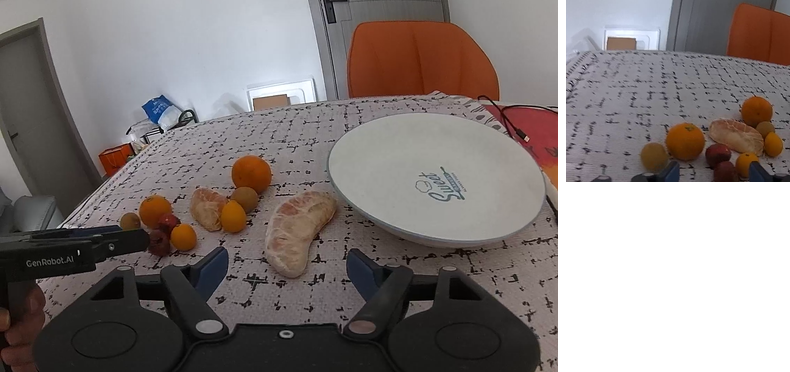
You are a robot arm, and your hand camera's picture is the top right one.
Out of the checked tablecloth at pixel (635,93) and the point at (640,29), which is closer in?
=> the checked tablecloth at pixel (635,93)
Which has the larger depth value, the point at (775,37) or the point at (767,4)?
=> the point at (767,4)
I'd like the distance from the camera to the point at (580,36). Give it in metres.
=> about 1.61 metres
